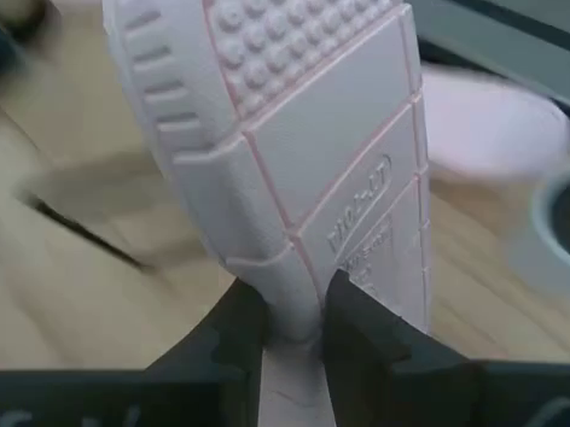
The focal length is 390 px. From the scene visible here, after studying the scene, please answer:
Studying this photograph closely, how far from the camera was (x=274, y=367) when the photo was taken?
99 mm

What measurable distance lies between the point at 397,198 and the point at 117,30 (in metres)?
0.091

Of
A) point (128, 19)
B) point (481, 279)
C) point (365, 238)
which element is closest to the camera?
point (128, 19)

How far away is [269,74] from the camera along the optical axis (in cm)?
7.7

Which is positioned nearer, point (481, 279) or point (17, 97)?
point (481, 279)

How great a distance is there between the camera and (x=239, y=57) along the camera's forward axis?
0.071 metres

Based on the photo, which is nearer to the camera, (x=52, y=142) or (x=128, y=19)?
(x=128, y=19)

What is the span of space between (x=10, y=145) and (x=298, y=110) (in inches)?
23.14

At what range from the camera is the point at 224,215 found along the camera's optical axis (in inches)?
3.11

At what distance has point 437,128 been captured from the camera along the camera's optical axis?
1.236 feet

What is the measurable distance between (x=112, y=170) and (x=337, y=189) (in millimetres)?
449

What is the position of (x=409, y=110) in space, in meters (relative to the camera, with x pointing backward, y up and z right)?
(-0.125, 0.032, 0.038)

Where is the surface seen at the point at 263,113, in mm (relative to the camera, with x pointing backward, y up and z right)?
(-76, 19, -4)

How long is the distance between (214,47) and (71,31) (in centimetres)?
66.1

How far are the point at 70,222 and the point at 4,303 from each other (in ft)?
0.391

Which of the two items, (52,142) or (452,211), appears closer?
(452,211)

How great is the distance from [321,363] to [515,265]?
1.108 ft

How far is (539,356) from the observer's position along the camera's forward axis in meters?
0.356

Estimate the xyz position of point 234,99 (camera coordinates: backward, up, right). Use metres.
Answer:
(-0.071, 0.021, -0.009)

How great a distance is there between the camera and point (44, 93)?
0.544m

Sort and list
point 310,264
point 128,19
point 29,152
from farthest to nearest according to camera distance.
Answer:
point 29,152 → point 310,264 → point 128,19

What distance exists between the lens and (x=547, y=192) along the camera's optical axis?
33.7 centimetres

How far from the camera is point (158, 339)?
39.6 centimetres
